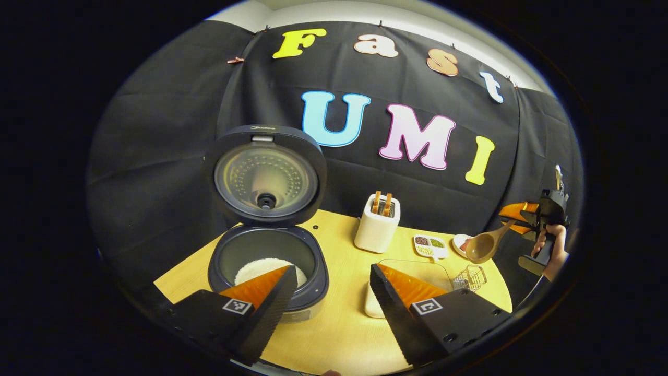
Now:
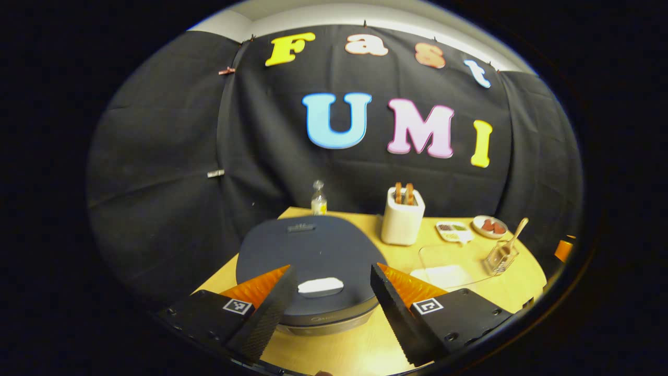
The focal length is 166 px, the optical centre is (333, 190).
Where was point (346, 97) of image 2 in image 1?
[345, 97]
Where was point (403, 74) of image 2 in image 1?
[409, 79]
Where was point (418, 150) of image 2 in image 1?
[411, 159]
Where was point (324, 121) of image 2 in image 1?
[320, 119]
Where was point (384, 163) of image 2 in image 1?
[374, 167]
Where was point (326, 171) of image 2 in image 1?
[316, 168]
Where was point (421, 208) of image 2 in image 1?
[396, 219]
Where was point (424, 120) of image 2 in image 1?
[421, 129]
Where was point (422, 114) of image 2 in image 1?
[421, 122]
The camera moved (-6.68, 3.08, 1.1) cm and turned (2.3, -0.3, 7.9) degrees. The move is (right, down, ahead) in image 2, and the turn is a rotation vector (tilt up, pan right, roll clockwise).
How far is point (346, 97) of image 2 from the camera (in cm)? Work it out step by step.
In image 1: (345, 97)
Lens distortion: too large to triangulate
Estimated depth: about 67.6 cm
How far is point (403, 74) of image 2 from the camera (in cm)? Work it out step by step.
In image 1: (409, 79)
Lens distortion: too large to triangulate
Estimated depth: about 58.7 cm
